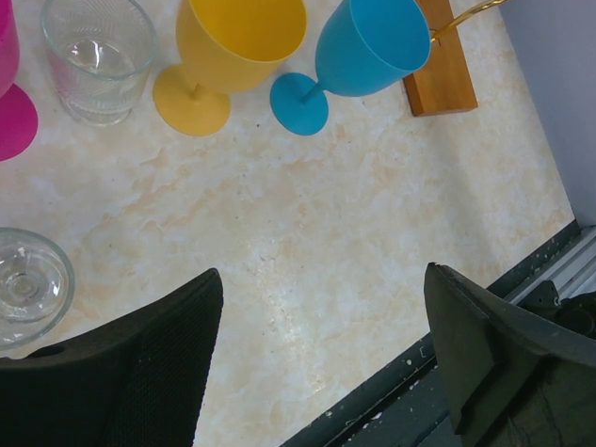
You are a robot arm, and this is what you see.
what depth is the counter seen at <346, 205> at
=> 18.9 inches
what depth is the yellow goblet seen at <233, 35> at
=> 13.0 inches
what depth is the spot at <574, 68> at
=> 25.9 inches
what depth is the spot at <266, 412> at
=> 15.9 inches
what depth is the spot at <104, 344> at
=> 3.2 inches
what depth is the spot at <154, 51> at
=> 11.4 inches
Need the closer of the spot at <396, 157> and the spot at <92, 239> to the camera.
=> the spot at <92, 239>
